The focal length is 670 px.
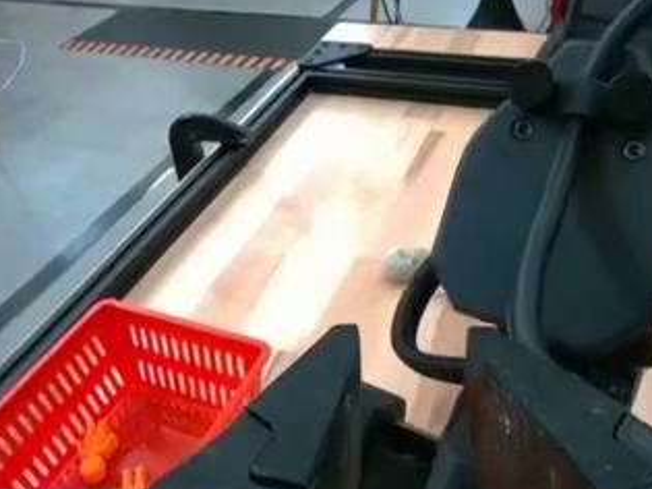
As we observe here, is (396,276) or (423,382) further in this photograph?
(396,276)

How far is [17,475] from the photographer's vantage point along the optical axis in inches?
13.38

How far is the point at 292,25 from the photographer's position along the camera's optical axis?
3102mm

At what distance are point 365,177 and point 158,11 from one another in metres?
3.232

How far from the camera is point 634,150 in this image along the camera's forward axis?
0.159 meters

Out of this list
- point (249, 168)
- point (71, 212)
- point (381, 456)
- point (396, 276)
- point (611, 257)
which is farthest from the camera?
point (71, 212)

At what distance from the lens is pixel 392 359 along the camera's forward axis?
0.397 metres

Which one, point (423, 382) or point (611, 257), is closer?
point (611, 257)

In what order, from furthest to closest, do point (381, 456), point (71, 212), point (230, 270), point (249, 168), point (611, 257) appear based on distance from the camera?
1. point (71, 212)
2. point (249, 168)
3. point (230, 270)
4. point (381, 456)
5. point (611, 257)

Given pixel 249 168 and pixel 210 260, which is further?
pixel 249 168

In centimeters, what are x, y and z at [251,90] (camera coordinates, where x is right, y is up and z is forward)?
(-28.9, 60.3, 263.2)

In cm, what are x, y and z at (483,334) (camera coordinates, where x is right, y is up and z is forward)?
(2.4, -1.4, 10.2)

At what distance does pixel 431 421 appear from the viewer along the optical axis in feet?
1.180

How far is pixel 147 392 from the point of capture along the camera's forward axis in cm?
39.4

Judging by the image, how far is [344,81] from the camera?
0.663 metres

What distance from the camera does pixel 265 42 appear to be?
9.793ft

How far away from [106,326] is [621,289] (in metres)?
0.298

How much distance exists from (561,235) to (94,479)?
28.3cm

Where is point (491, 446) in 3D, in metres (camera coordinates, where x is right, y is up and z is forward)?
(0.023, -0.027, 0.090)

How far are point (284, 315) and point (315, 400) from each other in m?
0.361

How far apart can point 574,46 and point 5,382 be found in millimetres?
361

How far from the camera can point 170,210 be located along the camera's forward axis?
1.692 ft
